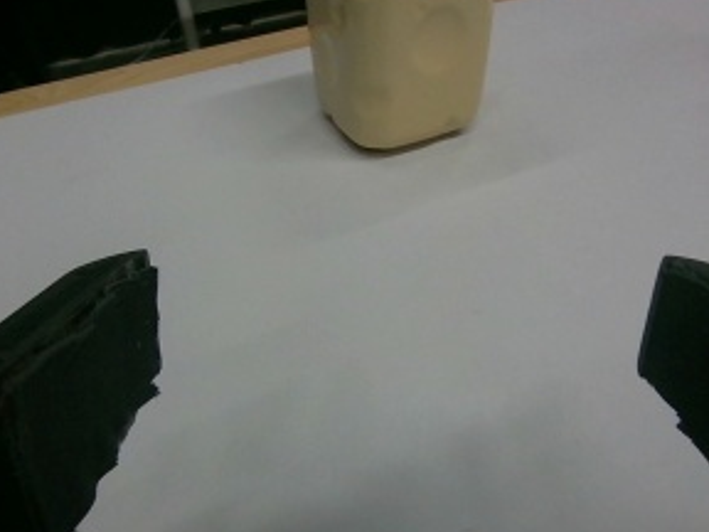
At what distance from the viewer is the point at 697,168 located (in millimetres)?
286

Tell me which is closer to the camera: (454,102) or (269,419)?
(269,419)

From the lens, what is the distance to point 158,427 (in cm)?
18.7

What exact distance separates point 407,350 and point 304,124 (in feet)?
0.61

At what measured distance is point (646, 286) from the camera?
0.23m

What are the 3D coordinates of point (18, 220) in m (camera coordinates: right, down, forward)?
(-0.176, -0.024, 0.277)

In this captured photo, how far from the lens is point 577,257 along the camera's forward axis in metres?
0.24

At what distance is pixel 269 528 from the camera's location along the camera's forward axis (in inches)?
6.36

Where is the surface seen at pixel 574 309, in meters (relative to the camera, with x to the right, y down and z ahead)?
(0.090, 0.018, 0.219)

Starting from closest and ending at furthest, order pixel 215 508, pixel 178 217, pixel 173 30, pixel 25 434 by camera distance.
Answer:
pixel 25 434, pixel 215 508, pixel 178 217, pixel 173 30

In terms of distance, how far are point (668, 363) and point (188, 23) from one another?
172.5 centimetres

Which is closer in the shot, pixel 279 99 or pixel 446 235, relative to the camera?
pixel 446 235

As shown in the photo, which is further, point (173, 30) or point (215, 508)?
point (173, 30)

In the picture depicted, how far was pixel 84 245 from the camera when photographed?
0.26 m

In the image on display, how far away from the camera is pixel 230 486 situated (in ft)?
0.56

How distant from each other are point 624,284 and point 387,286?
101 millimetres

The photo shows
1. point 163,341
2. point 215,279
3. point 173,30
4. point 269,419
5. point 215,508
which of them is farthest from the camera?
point 173,30

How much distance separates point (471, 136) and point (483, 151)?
0.057 feet

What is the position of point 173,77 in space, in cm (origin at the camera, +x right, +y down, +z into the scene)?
(-14.9, -15.5, 43.6)

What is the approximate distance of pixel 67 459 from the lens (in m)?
0.07

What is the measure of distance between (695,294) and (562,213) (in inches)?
7.74

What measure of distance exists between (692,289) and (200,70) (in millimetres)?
441

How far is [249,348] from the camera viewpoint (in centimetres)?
21.1
